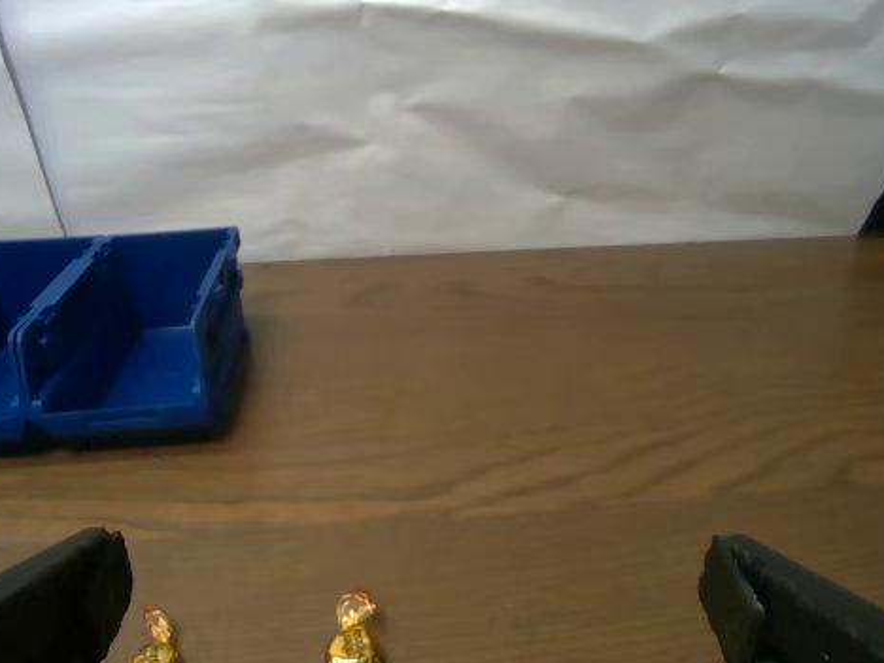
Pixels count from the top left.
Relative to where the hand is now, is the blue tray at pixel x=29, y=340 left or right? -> For the blue tray at pixel x=29, y=340, it's left.
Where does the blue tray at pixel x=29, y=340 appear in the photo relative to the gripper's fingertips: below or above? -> The blue tray at pixel x=29, y=340 appears above the gripper's fingertips in the photo.
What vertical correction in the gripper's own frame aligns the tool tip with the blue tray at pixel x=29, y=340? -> Go 0.085 m down.
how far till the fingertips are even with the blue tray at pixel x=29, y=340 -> I'd say 0.224 m.
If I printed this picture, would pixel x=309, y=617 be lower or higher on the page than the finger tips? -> In the picture, pixel x=309, y=617 appears lower than the finger tips.
